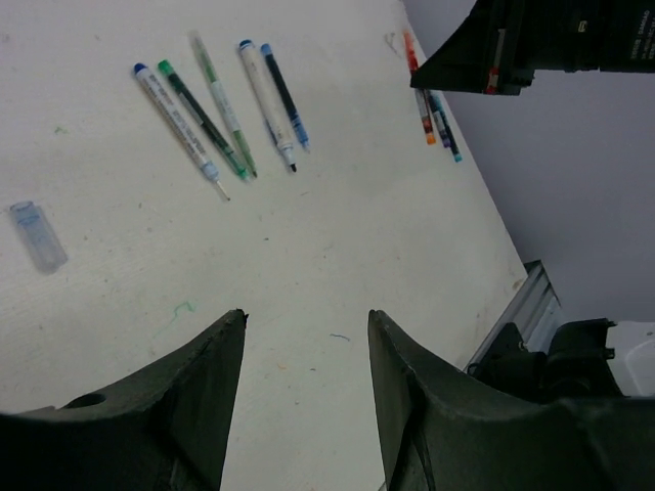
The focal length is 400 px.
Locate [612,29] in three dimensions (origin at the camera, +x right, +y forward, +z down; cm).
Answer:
(19.0, 27.0, -15.0)

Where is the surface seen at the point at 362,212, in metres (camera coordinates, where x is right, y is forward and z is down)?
(0.032, 0.448, -0.041)

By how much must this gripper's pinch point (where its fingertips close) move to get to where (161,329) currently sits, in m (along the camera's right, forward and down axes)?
(-0.111, 0.126, 0.032)

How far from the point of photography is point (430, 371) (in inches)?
3.50

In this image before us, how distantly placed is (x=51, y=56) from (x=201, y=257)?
173 mm

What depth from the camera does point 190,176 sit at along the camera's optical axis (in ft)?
1.054

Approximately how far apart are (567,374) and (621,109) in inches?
15.91

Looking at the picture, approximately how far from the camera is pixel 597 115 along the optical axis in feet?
1.934

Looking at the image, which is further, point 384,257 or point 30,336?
point 384,257

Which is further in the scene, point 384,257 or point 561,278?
point 561,278

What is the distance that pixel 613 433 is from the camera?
32 millimetres

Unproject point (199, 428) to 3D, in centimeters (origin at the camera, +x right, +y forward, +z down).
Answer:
(-3.1, 9.1, 4.1)

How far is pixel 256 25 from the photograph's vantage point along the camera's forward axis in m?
0.419

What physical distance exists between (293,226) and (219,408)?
0.276m

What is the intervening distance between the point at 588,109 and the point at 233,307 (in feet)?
1.960

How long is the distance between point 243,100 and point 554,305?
0.636 m

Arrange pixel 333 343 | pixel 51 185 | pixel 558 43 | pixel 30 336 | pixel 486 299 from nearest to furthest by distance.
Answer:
pixel 30 336 → pixel 51 185 → pixel 558 43 → pixel 333 343 → pixel 486 299

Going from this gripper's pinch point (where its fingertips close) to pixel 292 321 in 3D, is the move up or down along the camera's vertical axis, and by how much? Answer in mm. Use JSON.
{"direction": "down", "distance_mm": 39}

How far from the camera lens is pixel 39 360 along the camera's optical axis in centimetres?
22.6

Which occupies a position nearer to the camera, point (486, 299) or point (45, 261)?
point (45, 261)

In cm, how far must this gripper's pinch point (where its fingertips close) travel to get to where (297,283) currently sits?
21.5

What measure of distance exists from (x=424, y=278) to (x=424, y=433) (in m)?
0.433

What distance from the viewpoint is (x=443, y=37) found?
2.219 ft

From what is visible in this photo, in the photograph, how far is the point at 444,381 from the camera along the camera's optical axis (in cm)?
8.3

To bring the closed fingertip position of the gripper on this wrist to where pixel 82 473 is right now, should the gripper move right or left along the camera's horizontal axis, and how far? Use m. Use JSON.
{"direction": "left", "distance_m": 0.024}

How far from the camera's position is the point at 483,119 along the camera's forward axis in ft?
2.267

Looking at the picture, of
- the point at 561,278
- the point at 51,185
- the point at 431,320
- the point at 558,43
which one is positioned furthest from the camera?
the point at 561,278
